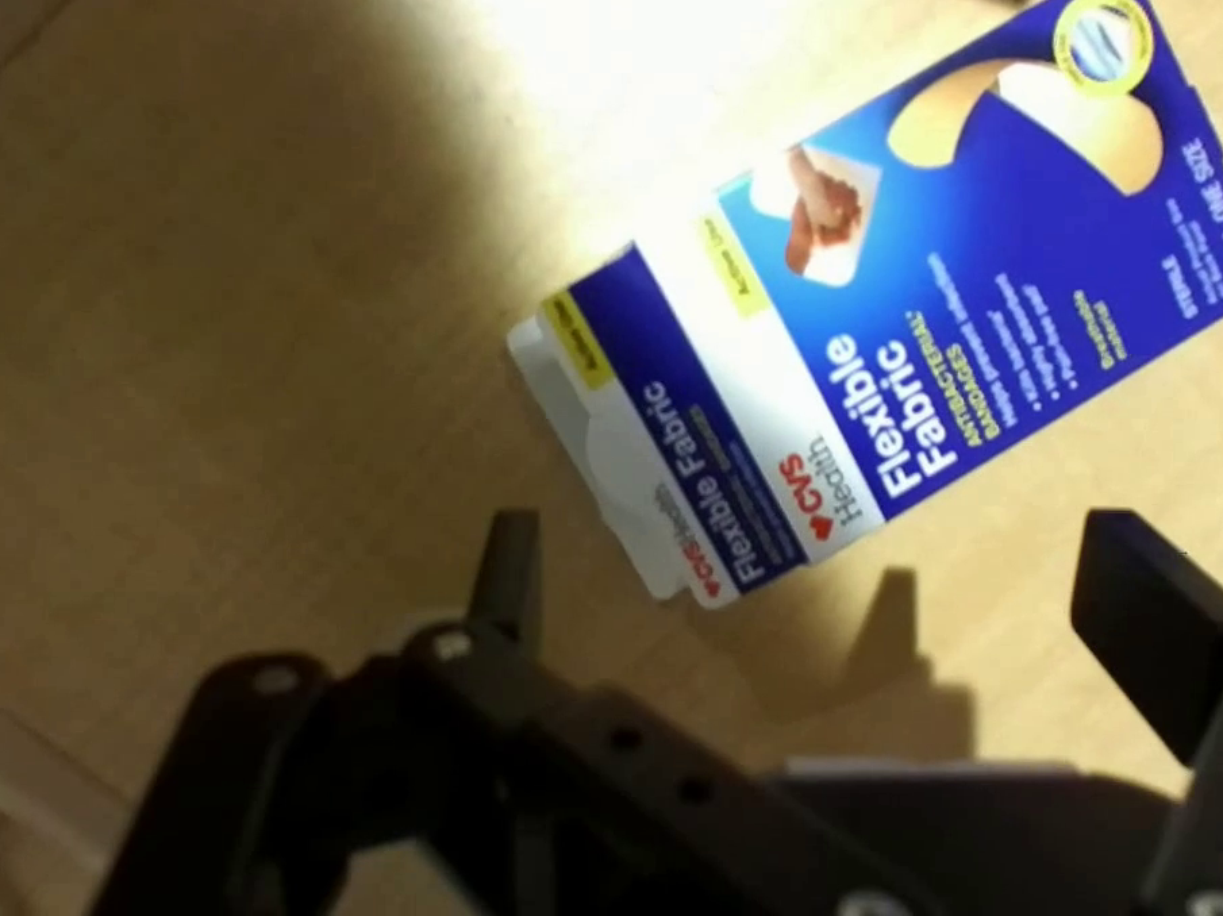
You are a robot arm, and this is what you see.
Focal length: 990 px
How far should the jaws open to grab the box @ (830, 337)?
0.069 meters
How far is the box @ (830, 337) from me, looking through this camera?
0.180 meters
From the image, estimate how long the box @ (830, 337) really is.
0.135 meters
